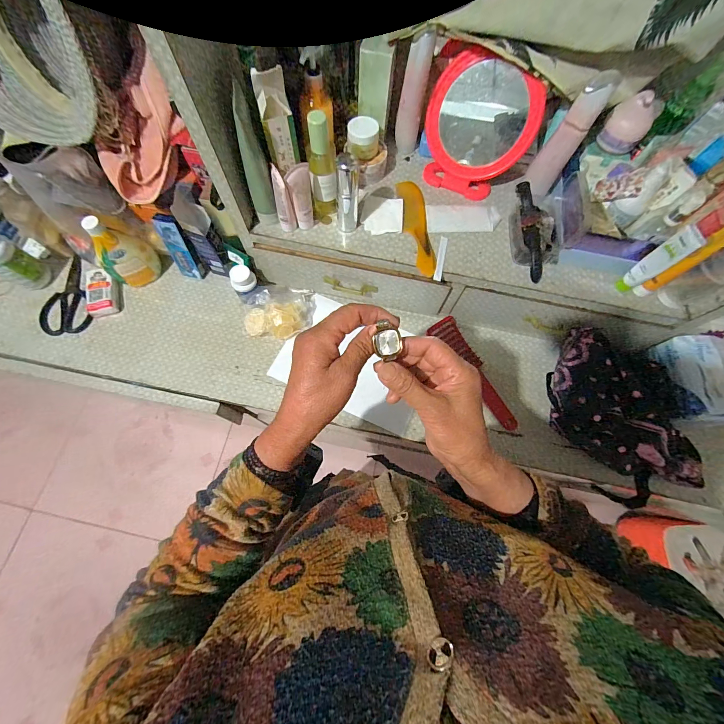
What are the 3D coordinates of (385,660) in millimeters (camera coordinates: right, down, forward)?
(12, 155, 167)

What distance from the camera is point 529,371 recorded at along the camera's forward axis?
66.3 centimetres

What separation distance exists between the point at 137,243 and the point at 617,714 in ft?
2.720

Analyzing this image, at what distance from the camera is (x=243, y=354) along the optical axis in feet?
2.165

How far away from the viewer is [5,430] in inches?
48.45

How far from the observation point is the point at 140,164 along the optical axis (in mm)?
555

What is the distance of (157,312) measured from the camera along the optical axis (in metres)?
0.682

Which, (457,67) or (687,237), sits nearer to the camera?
(687,237)

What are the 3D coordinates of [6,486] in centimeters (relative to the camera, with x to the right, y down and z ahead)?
(-129.1, 45.2, 116.4)

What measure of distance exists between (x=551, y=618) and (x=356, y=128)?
0.667 meters

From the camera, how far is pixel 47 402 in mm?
1264

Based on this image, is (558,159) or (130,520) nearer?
(558,159)

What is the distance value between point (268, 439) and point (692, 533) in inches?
55.27

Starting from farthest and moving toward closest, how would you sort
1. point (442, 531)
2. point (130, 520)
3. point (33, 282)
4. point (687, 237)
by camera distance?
point (130, 520) > point (33, 282) > point (687, 237) > point (442, 531)

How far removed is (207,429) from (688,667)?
4.670 feet

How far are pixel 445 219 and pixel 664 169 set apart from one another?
12.19 inches

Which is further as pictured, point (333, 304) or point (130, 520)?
point (130, 520)

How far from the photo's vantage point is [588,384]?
0.569 meters

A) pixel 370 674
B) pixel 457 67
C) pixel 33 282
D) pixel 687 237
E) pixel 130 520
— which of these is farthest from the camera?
pixel 130 520

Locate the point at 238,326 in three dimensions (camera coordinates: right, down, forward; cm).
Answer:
(-26.2, -7.4, 67.8)

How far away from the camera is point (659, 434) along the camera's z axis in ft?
1.701

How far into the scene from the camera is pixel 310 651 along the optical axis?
171 millimetres

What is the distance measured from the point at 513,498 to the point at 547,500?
0.114ft
